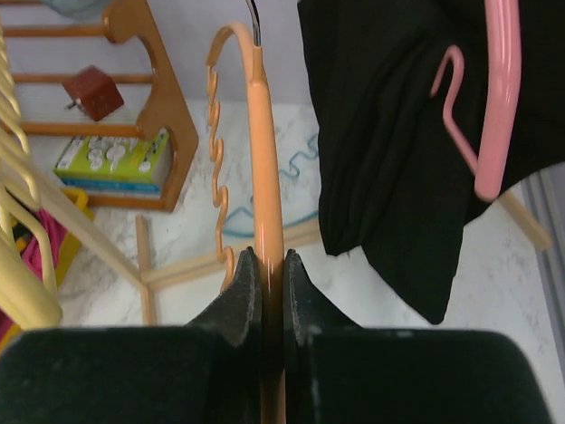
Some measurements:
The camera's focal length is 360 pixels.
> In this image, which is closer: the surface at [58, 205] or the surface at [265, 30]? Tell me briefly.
The surface at [58, 205] is closer.
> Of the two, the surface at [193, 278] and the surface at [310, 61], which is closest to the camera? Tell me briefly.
The surface at [310, 61] is closest.
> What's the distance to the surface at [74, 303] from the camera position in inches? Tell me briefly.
That's 22 in.
